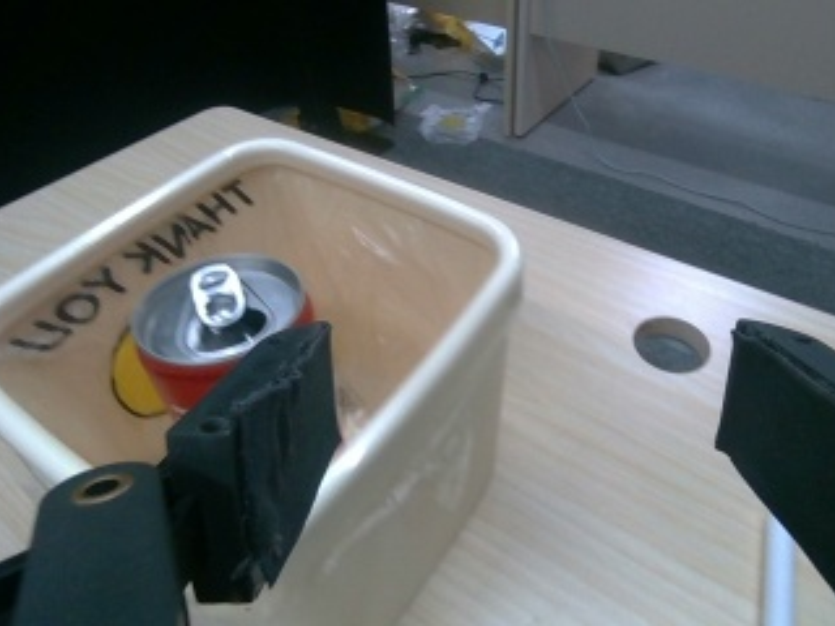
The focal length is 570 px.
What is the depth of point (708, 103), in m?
2.063
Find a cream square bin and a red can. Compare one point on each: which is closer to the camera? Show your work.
Cream square bin: at (405, 262), depth ≈ 26.5 cm
Red can: at (233, 298), depth ≈ 18.8 cm
Comparison: 18.8 < 26.5
Closer: red can
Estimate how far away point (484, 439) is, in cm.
26.1
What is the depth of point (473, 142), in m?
1.858
